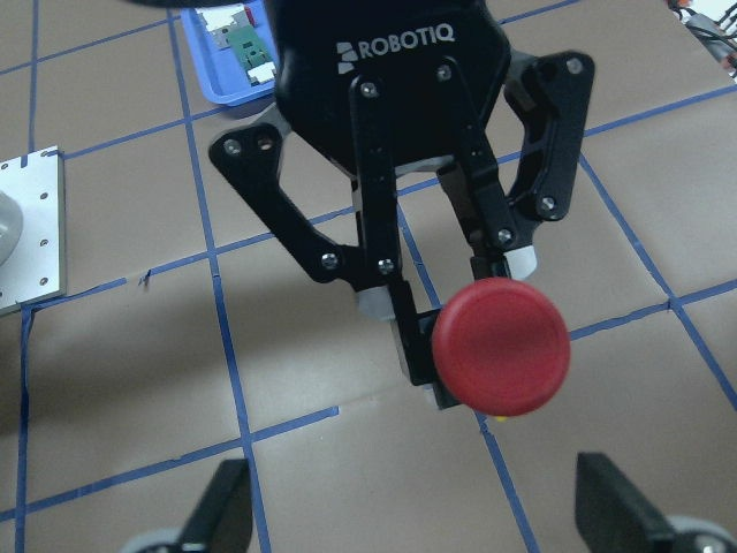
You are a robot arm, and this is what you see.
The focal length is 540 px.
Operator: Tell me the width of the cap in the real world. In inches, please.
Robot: 1.6 inches
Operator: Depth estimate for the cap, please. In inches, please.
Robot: 6.1 inches
